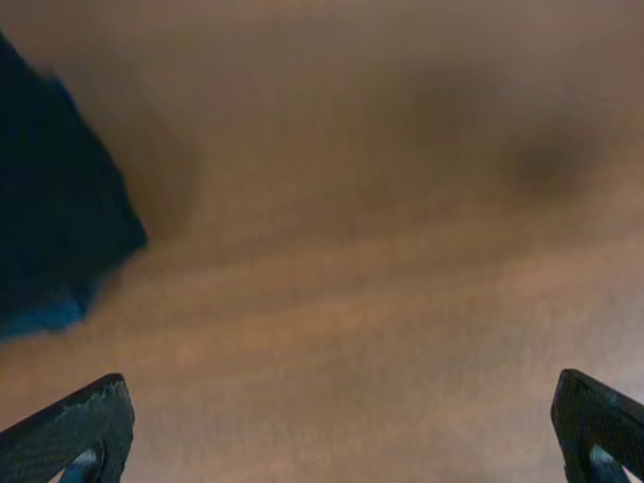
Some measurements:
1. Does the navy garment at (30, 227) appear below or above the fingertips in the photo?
Above.
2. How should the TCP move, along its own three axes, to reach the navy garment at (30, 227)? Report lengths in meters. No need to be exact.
0.23 meters left / 0.05 meters down / 0.21 meters forward.
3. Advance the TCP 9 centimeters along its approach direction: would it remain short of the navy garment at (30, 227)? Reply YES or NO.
YES
